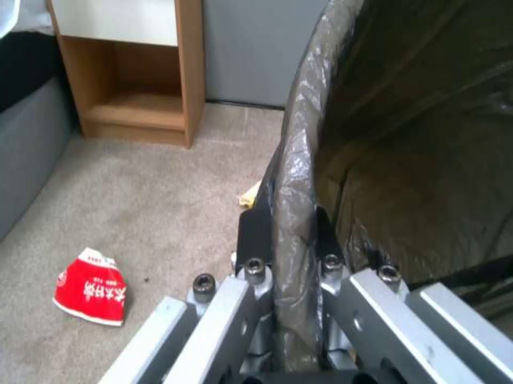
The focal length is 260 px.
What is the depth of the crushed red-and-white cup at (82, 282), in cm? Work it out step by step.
Actual span ≈ 15.3 cm
Edge pixels: (58, 276), (125, 293)
Span in pixels = √((125 − 58)² + (293 − 276)²) = 69 px
Distance = focal length × actual span ÷ span in pixels = 260 × 15.3 ÷ 69 = 57.7 cm
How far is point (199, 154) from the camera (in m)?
0.955
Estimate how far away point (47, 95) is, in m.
0.804
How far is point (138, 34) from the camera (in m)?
0.788
